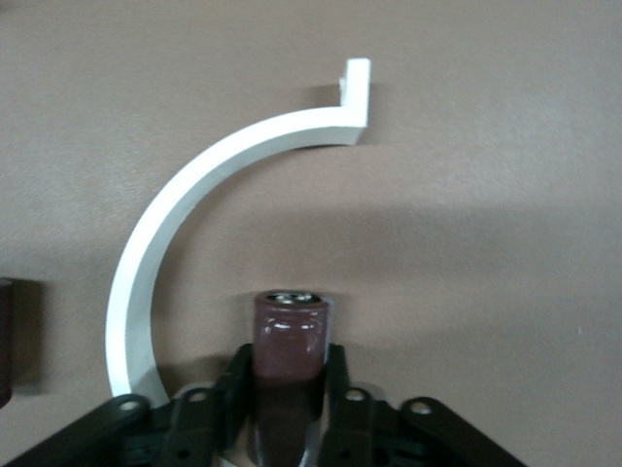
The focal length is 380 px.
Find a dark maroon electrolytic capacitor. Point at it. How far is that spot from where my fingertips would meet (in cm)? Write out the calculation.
Where the fingertips would meet: at (290, 380), depth ≈ 16.4 cm
Dark maroon electrolytic capacitor: at (293, 320), depth ≈ 12.9 cm
Ahead = object depth - fingertip depth = 12.9 - 16.4 = -3.5 cm
Right of the fingertips ≈ 0.3 cm
Down from the fingertips ≈ -3.4 cm
Distance = sqrt(ahead^2 + right^2 + down^2) = sqrt((-3.5)^2 + 0.3^2 + (-3.4)^2) = 4.9 cm
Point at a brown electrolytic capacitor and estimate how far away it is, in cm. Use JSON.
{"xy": [5, 284], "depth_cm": 14.0}
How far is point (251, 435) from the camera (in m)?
0.140
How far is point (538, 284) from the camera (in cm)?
16.4
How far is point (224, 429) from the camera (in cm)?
12.2
